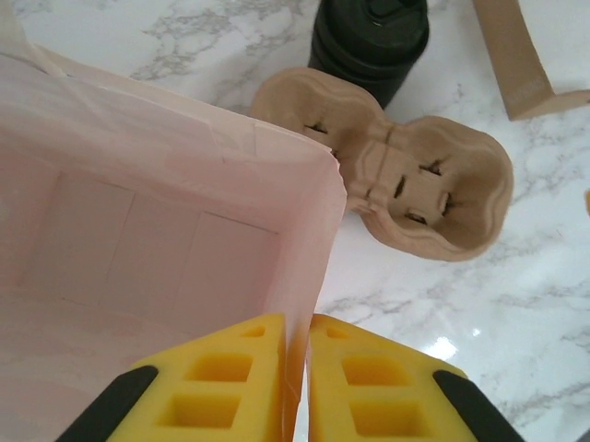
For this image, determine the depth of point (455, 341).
13.8 inches
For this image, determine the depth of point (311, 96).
11.3 inches
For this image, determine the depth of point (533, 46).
13.1 inches
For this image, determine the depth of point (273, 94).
10.8 inches
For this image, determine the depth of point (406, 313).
13.7 inches
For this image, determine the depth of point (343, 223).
13.9 inches
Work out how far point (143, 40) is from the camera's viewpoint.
13.8 inches
